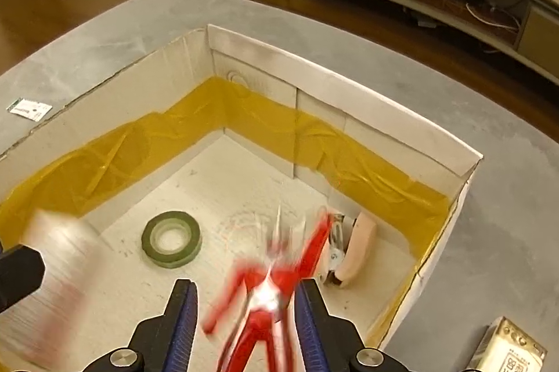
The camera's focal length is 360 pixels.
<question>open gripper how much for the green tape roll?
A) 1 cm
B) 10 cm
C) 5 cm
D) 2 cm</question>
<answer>C</answer>
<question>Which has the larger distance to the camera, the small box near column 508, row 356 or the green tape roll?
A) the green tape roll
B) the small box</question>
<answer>A</answer>
